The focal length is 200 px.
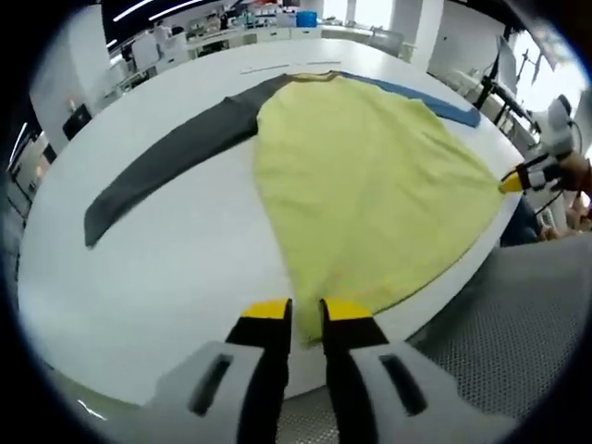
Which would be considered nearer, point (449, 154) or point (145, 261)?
point (145, 261)

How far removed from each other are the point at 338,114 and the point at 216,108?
0.673ft

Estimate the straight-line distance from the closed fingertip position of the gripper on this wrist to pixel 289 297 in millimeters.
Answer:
16

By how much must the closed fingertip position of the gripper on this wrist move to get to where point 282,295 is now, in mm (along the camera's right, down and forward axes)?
(-14, 7, 12)

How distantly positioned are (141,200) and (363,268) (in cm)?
25.7

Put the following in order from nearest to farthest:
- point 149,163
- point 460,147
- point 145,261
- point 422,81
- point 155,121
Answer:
point 145,261 < point 149,163 < point 460,147 < point 155,121 < point 422,81

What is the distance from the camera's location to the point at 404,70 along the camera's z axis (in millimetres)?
486

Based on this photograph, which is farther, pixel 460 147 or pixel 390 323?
pixel 460 147

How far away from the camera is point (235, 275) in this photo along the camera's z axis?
0.142 metres

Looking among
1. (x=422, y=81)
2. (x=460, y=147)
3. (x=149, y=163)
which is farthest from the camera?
(x=422, y=81)

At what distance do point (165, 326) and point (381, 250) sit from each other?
19.7 cm

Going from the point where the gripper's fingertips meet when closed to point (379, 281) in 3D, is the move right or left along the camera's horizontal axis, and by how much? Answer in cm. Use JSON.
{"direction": "right", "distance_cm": 6.2}

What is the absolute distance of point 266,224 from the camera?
0.166m

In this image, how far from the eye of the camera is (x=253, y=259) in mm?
150

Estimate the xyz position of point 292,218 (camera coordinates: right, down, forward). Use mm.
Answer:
(-10, 1, 168)

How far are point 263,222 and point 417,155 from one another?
0.210 meters

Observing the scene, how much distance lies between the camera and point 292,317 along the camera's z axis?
128 mm

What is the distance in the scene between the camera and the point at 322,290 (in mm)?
138

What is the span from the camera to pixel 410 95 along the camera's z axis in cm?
33.5

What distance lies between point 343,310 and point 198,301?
0.112m

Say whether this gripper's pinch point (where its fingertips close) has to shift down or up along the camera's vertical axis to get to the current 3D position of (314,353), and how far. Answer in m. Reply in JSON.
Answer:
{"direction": "down", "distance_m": 0.046}

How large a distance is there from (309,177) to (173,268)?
15.6 cm

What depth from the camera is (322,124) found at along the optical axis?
23.6 centimetres

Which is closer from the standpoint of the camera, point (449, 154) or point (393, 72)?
point (449, 154)

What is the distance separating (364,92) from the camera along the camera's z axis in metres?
0.297

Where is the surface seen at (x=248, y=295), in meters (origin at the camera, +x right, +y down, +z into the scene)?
(-0.042, 0.058, 0.135)

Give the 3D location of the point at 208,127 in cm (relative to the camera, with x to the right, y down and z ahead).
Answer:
(-14.3, -13.6, 24.4)
